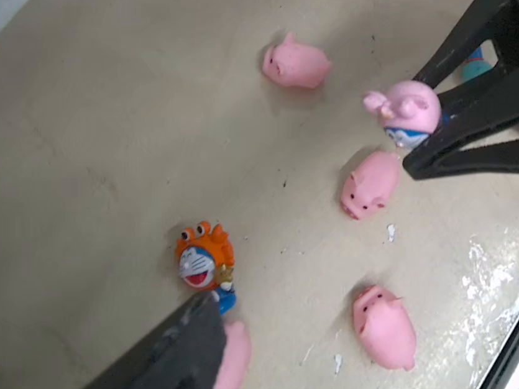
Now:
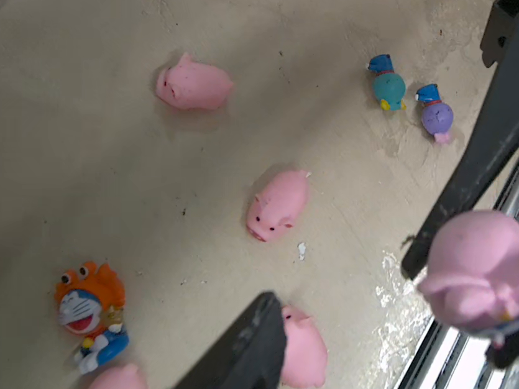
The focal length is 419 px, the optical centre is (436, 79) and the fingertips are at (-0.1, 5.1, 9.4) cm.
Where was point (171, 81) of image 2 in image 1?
[277, 58]
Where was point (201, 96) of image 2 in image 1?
[301, 74]
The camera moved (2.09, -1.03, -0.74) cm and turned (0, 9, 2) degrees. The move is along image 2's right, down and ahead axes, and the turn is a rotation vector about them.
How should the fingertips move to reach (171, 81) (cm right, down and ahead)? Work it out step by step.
Match in image 1: (277, 58)
Lens distortion: small
Without the rotation = (277, 58) rotated by (0, -9, -2) degrees = (196, 64)
Disparity in x = 196 - 171 = 25 px
Pixels from centre = 196 - 436 = -240 px
Depth = (focal length * move right - pixels from centre * move ahead) / disparity = (419 * 2.09 - (-240) * (-0.74)) / 25 = (875.71 - 177.6) / 25 = 698.11 / 25 = 27.9 cm
Right of the camera = (x - centre x) * depth / focal length = (171 - 436) * 27.9 / 419 = -17.6 cm
Down from the camera = (y - centre y) * depth / focal length = (81 - 79) * 27.9 / 419 = 0.1 cm
Offset = (right, down, depth) - fingertips = (-17.6, 0.1, 27.9) - (-0.1, 5.1, 9.4) = (-17.5, -5.0, 18.5) cm
Is that point where the fingertips would close? no
